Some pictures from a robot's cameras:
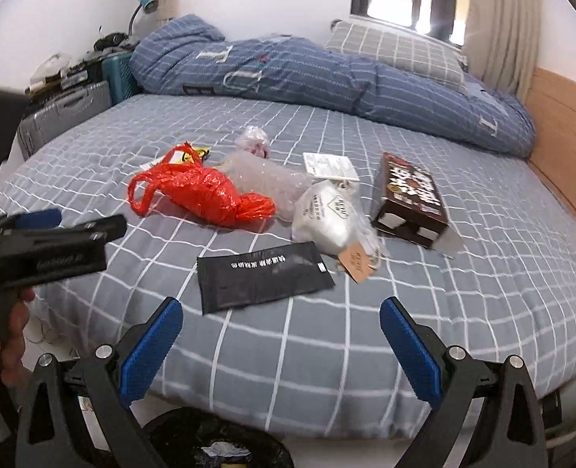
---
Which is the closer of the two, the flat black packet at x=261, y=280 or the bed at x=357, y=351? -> bed
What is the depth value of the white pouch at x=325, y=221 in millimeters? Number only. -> 247
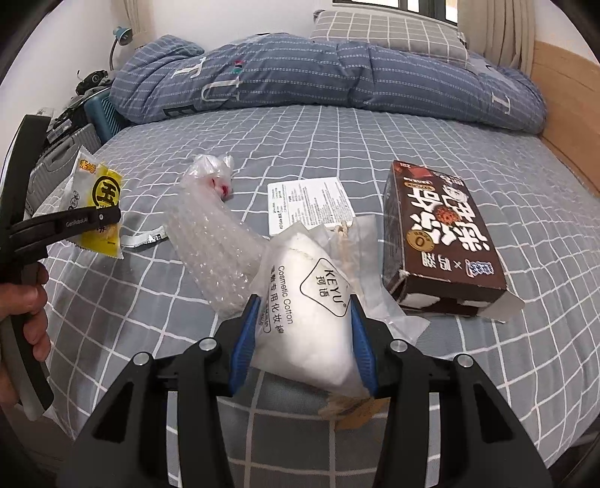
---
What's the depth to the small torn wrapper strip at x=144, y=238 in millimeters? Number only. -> 225
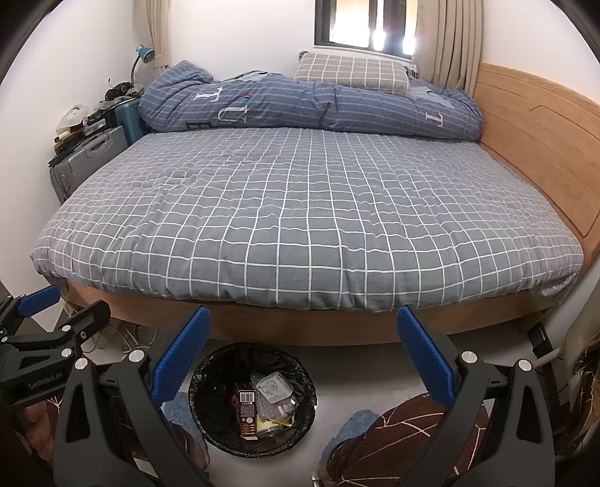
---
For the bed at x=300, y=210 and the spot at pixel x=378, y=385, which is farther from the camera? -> spot at pixel x=378, y=385
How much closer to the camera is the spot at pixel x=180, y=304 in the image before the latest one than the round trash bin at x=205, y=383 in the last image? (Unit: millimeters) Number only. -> 258
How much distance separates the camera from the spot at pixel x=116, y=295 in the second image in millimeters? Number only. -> 174
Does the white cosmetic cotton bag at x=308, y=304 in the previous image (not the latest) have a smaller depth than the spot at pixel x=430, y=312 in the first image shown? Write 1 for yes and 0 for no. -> 1
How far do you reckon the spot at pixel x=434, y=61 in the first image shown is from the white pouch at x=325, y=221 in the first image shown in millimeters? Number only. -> 983
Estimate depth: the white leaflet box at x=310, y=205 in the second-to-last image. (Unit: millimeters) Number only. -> 190
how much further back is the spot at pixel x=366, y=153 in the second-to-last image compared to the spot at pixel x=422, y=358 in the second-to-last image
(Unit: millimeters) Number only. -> 293
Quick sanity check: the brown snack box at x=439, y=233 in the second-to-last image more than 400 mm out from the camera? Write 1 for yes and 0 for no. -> 0
